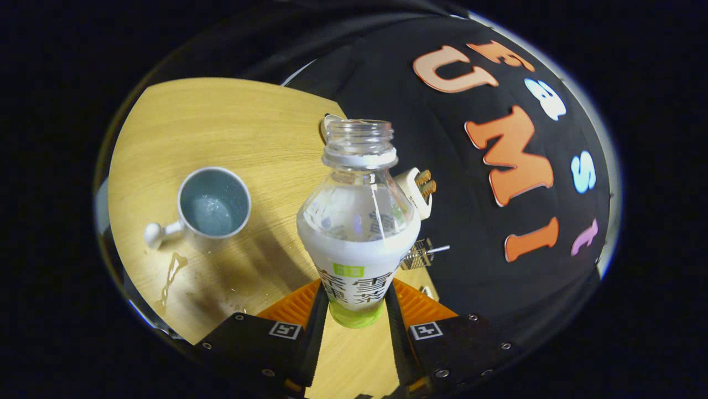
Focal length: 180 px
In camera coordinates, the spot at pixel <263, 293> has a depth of 20.7 cm.
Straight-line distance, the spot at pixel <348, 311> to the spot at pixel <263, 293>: 16.4 cm.
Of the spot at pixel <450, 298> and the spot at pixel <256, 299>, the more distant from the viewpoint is the spot at pixel <450, 298>.
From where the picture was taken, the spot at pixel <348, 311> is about 12.0 cm away.
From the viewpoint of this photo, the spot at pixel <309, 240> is 7.6 cm away.
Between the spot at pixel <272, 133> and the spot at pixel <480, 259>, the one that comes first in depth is the spot at pixel <272, 133>.
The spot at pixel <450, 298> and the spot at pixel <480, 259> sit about 29.4 cm from each other.
